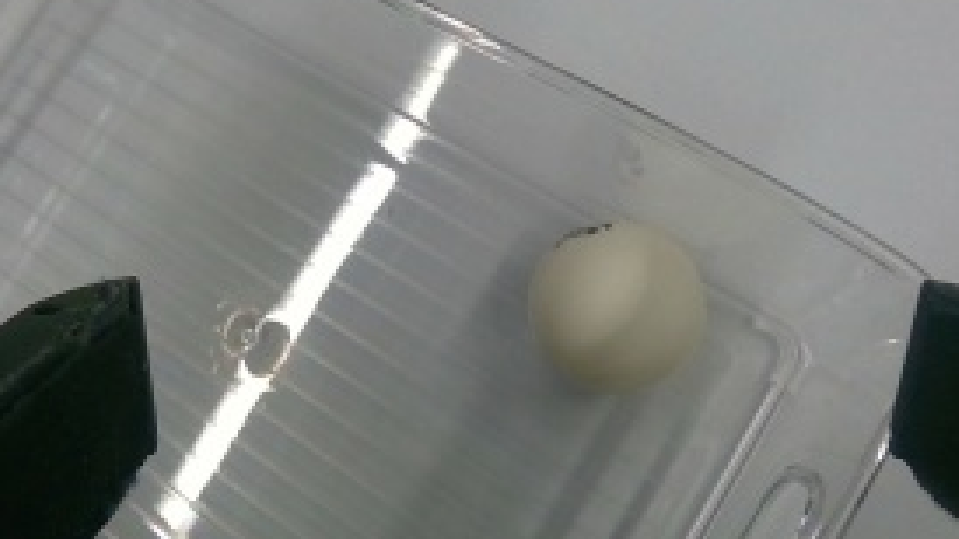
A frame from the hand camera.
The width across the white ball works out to 38 mm.
